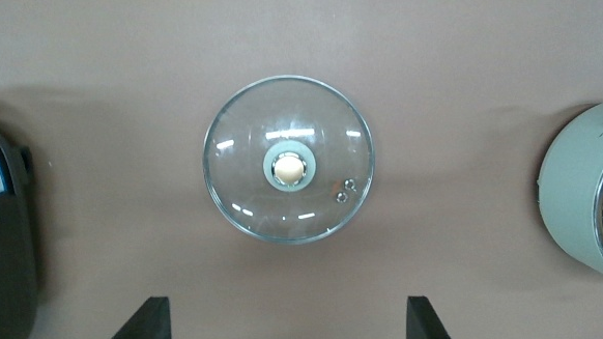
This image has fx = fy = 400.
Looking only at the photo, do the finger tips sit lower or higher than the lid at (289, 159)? lower
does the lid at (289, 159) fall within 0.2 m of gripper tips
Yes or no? no
